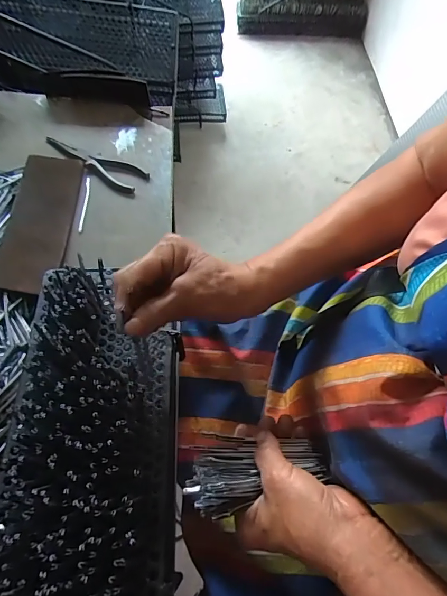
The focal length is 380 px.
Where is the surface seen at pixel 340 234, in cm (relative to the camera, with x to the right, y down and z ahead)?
(10.3, -5.6, 33.8)

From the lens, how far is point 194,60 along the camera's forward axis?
3.995 feet

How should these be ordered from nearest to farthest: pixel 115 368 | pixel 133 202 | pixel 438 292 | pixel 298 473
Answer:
pixel 438 292 → pixel 298 473 → pixel 115 368 → pixel 133 202

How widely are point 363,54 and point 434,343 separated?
202.3 cm

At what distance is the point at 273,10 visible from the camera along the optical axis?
1.766 meters

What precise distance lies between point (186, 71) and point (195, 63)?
0.038 meters

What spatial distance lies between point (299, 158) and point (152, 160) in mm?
911

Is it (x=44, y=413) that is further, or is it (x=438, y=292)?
(x=44, y=413)

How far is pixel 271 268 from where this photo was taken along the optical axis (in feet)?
1.060

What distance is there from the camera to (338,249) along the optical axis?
34.0 centimetres

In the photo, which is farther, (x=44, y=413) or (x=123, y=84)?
(x=123, y=84)

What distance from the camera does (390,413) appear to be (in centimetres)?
25.4

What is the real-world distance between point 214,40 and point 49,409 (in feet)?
4.062

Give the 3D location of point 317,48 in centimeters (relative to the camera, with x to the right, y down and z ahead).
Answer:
(43.9, -115.9, 178.5)

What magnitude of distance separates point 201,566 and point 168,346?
260 mm

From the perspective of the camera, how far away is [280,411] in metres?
0.416

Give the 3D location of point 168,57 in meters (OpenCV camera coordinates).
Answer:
(-0.105, -0.462, 0.739)

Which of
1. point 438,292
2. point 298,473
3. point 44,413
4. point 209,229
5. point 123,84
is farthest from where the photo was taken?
point 209,229

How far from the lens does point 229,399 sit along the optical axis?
0.480 m

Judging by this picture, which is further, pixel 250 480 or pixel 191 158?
pixel 191 158

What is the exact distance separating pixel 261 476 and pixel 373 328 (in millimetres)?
140

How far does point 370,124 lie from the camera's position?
4.986ft

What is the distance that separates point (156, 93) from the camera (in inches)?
30.46
